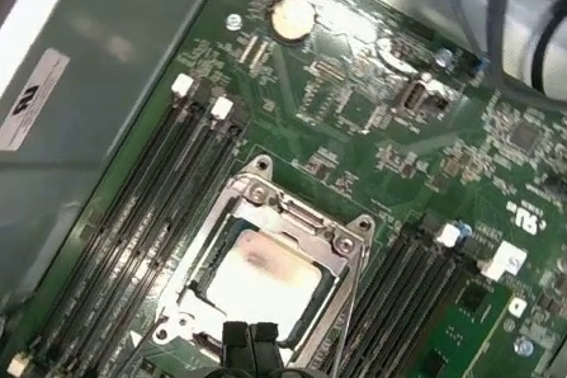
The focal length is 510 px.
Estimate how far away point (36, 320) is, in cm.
24.0
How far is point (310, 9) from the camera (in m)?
0.23
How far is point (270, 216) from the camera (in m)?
0.23
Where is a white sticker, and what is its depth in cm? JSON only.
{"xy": [37, 89], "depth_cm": 13.2}
